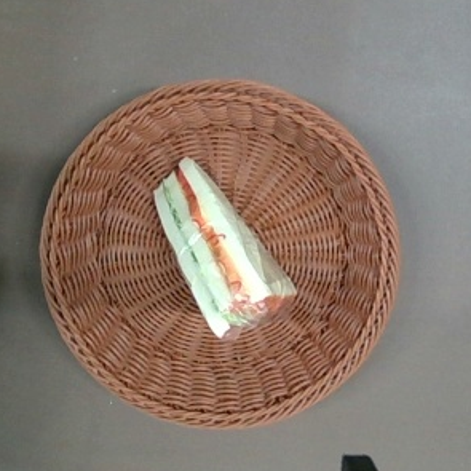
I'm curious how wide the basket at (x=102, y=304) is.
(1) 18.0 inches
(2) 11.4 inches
(2) 11.4 inches
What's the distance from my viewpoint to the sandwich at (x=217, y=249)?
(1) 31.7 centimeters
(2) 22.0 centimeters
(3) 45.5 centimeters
(3) 45.5 centimeters
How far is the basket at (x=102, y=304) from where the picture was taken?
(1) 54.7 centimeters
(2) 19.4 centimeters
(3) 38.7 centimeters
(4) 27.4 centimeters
(1) 54.7 centimeters
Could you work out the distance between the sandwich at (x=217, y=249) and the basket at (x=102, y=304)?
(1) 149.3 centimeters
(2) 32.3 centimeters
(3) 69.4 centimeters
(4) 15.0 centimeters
(4) 15.0 centimeters
